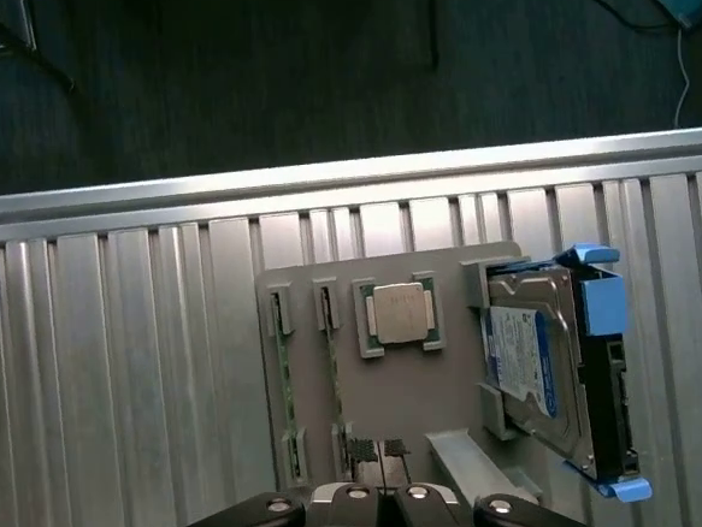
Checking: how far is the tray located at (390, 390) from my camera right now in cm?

The camera is separated from the tray located at (390, 390) by 36.1 centimetres.

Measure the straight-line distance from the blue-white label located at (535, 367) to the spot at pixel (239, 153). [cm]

The 3D distance between the blue-white label located at (535, 367) and the spot at pixel (239, 153) comes to 110.1 centimetres.

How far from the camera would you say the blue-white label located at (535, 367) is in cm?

Seen from the camera, the blue-white label located at (535, 367) lies at a depth of 26.7 centimetres.

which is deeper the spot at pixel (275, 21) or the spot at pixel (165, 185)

Of the spot at pixel (275, 21) and the spot at pixel (165, 185), the camera is farther from the spot at pixel (275, 21).

